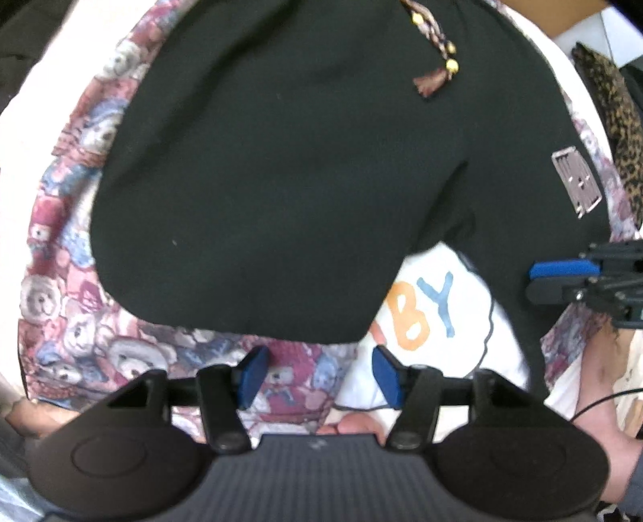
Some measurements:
Query: Given the spot at pixel 149,443 and the spot at pixel 230,245, return the one farther from the camera.
A: the spot at pixel 149,443
B: the spot at pixel 230,245
Result: B
Query: Let me know the depth of the spot at pixel 294,274.
A: 2 cm
B: 7 cm
C: 16 cm
D: 3 cm
Result: C
Query: How much extra distance from the camera does the spot at pixel 244,249 have compared with the spot at pixel 120,423?
A: 10 cm
B: 5 cm
Result: A
Query: Depth estimate for the spot at pixel 207,91, please.
A: 12 cm
B: 16 cm
Result: B
Query: Is the gap between the camera and the spot at pixel 224,177 smaller than 9 cm?
A: Yes
B: No
Result: B
